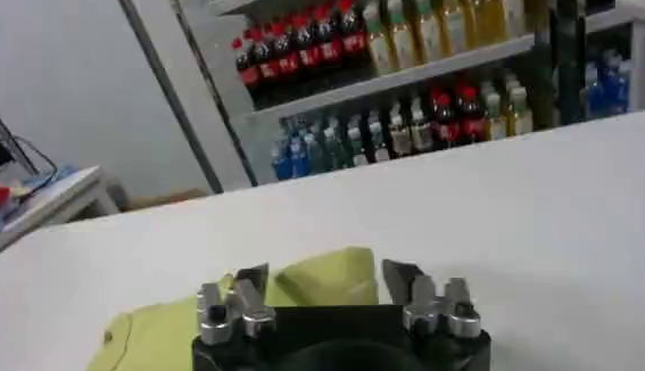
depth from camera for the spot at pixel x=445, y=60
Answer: 1077 mm
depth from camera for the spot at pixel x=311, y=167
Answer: 1346 mm
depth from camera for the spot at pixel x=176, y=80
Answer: 1958 mm
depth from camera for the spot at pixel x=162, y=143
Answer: 2166 mm
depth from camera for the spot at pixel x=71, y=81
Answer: 2092 mm
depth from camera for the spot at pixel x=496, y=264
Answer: 284 mm
